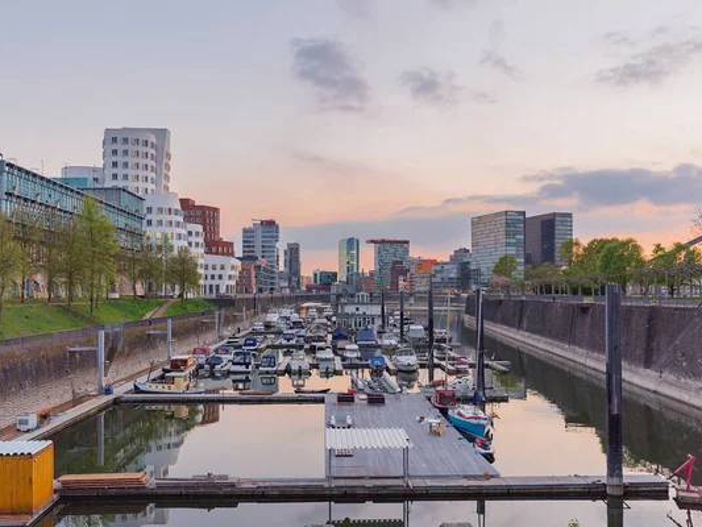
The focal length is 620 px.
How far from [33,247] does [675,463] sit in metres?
71.4

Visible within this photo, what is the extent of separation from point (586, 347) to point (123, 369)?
5405 cm

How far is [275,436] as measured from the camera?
1691 inches

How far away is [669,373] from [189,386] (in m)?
44.4

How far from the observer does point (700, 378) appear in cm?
4825

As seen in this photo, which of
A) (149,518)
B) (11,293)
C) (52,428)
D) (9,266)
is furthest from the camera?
(11,293)

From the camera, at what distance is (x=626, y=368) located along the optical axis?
63.1 meters

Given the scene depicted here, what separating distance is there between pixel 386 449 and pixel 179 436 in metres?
17.9

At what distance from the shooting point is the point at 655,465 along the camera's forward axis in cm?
3623

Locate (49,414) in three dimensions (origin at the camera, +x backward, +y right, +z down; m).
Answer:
(-41.02, -20.02, 10.01)

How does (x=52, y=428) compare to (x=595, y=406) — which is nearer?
(x=52, y=428)

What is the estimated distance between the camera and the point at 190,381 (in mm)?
65080

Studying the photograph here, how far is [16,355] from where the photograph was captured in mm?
41211

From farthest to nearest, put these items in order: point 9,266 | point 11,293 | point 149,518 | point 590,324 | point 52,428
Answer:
point 590,324
point 11,293
point 9,266
point 52,428
point 149,518

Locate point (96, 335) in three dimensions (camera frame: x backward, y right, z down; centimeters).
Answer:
(-5602, -2305, 651)

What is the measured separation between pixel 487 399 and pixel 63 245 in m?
50.9

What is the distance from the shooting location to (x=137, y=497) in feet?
92.1

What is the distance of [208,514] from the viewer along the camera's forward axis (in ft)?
90.5

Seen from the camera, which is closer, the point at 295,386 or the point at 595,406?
the point at 595,406

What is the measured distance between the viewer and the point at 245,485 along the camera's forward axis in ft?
92.5

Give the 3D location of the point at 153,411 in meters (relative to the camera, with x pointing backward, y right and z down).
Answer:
(-50.52, -16.15, 12.12)

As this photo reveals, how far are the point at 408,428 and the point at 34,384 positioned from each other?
26.4 m

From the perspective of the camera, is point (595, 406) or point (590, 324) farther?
point (590, 324)
